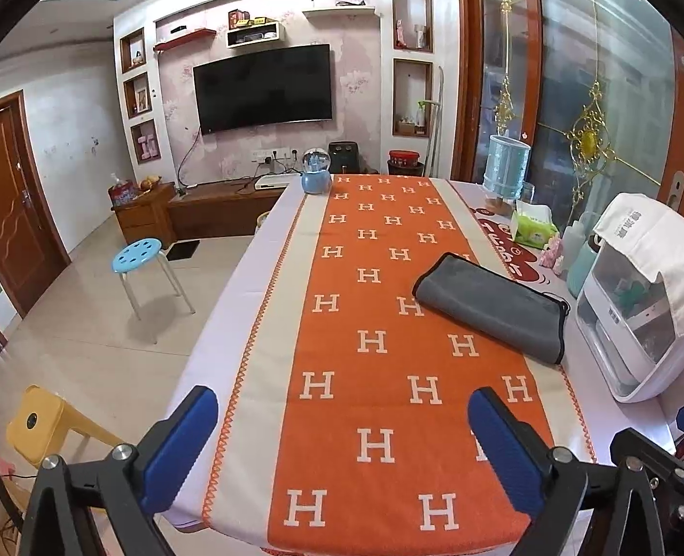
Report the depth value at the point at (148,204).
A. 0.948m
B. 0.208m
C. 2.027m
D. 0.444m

C.

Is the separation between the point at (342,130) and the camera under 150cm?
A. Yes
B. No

B.

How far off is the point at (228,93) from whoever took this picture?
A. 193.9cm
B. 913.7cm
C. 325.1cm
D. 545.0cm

A.

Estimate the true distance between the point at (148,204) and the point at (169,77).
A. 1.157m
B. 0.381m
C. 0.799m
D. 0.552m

A.

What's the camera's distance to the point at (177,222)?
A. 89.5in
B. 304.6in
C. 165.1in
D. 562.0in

A.

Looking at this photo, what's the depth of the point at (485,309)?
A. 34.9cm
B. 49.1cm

B.

